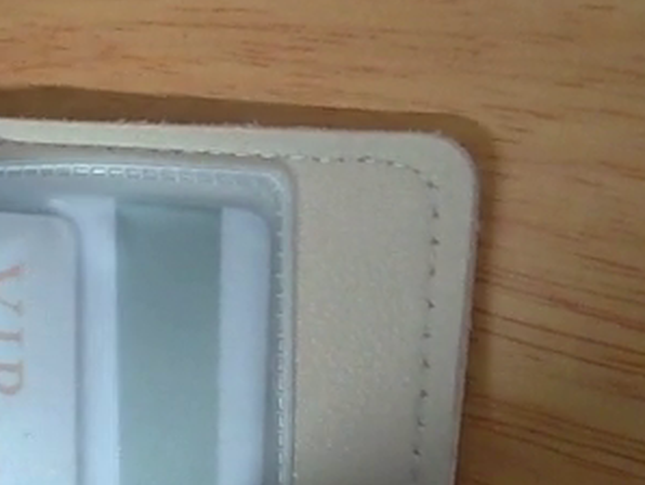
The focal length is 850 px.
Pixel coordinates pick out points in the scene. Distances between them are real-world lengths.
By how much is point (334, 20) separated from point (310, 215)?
19 millimetres

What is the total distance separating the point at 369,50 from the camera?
0.271 ft

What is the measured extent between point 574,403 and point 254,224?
0.034m

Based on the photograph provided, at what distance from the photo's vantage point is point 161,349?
0.088m

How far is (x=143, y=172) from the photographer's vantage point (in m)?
0.087

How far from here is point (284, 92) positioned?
0.087 m

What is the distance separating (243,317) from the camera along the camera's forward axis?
0.085 m

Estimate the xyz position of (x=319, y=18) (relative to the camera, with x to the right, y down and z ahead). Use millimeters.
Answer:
(0, -21, 84)

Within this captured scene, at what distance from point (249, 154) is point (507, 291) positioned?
2.8cm

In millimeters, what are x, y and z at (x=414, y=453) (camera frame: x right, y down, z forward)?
(9, 21, 83)

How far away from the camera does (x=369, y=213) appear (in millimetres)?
82

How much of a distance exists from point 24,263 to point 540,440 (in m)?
0.057

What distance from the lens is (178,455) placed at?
9.0 cm

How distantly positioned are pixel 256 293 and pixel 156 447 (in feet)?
0.070

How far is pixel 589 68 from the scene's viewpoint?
7.5 centimetres

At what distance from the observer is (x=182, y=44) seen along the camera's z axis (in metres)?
0.091

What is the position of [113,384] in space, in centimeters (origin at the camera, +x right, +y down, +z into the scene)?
(-2.3, 1.5, 9.0)

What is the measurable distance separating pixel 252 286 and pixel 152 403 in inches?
0.70
